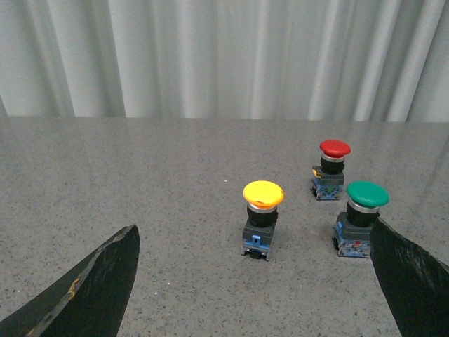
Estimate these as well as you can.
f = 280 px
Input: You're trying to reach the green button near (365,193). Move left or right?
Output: Right for the green button near (365,193).
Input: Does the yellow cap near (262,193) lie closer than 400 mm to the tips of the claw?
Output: Yes.
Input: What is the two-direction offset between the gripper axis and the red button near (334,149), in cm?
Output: Move the gripper 12.7 cm right and 7.8 cm down.
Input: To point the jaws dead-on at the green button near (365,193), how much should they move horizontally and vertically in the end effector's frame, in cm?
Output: Shift 12.3 cm right and 7.6 cm down.
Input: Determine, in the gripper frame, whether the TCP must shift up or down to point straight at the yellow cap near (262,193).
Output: It's down.
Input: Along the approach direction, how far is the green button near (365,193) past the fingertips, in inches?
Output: 5.4 in ahead.
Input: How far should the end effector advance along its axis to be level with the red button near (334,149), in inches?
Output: 9.2 in more.
